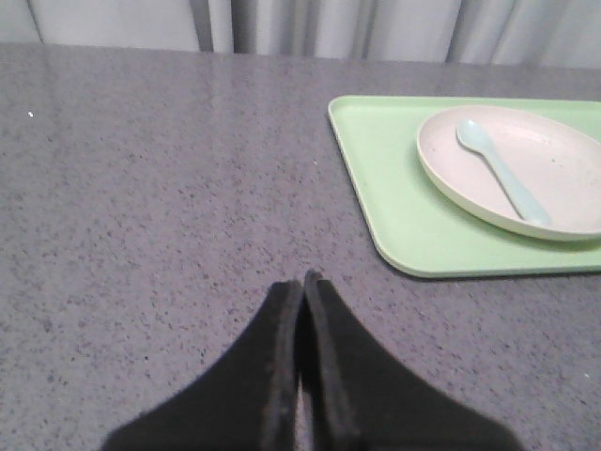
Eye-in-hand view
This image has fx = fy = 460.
Can you tell me which is farther away, the spot at [335, 169] or the spot at [510, 299]? Answer in JSON. -> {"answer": "spot at [335, 169]"}
What depth would a depth sensor at the camera report for the spot at [185, 277] (cm)? No need to be exact. Answer in JSON. -> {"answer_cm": 32}
Between the spot at [141, 113] and the spot at [195, 357], which is further from where the shot was taken? Answer in JSON. -> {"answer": "spot at [141, 113]"}
